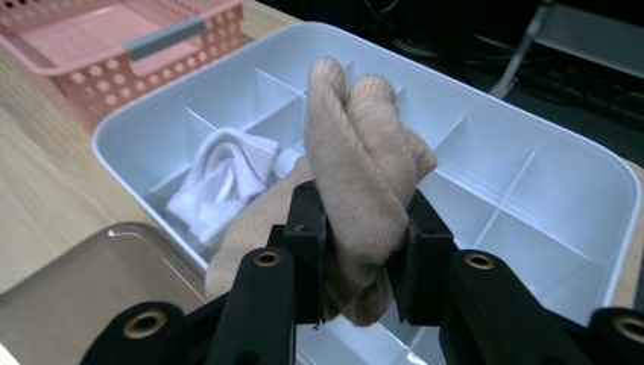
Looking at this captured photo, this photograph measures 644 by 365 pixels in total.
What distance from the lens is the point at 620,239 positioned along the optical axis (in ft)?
0.628

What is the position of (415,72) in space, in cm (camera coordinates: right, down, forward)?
(8.4, -9.8, 29.4)

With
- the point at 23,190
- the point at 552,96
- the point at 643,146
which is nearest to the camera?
the point at 23,190

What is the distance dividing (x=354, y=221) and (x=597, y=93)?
2001 mm

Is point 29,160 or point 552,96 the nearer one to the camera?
point 29,160

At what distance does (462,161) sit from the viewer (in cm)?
30.4

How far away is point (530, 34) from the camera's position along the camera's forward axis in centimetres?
128.9

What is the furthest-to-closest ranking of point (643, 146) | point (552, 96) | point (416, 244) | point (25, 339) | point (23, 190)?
point (552, 96) > point (643, 146) > point (23, 190) > point (25, 339) > point (416, 244)

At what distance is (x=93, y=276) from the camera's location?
24.1cm

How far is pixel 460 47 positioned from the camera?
1.386 m

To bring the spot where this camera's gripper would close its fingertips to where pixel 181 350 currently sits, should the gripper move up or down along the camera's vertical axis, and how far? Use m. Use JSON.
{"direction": "down", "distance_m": 0.021}

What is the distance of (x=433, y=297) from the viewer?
2.97 inches

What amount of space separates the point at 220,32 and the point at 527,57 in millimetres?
1784

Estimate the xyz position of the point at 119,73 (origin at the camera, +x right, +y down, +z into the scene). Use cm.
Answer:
(-18.6, -10.0, 30.1)

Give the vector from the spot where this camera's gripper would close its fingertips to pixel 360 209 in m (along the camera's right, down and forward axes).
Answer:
(0.000, 0.000, -0.034)

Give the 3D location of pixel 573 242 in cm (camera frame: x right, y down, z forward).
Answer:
(19.3, 4.6, 25.2)

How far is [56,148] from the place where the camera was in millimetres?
321

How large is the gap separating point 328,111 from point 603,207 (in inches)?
9.89

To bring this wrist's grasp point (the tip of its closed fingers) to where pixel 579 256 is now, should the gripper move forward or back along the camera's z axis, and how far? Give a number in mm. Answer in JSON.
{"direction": "forward", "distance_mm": 91}

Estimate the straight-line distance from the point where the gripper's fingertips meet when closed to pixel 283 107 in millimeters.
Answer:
188

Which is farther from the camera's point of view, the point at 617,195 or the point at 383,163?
the point at 617,195

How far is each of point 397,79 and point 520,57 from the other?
1373 millimetres

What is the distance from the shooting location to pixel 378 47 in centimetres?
30.8

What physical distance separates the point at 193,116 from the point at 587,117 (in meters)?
1.737

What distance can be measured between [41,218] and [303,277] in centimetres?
30.0

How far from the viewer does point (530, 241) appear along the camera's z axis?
219mm

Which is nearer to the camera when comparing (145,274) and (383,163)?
(383,163)
